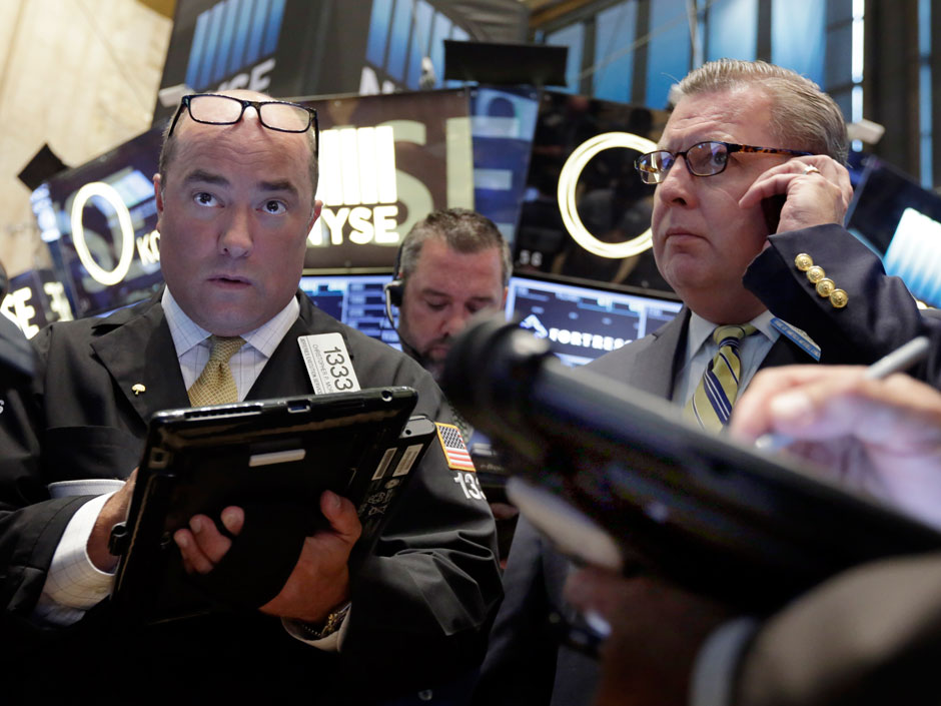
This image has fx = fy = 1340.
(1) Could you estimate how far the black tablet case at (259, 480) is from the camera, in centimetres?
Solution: 117.0 centimetres
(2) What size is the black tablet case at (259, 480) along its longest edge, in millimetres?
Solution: 290 millimetres
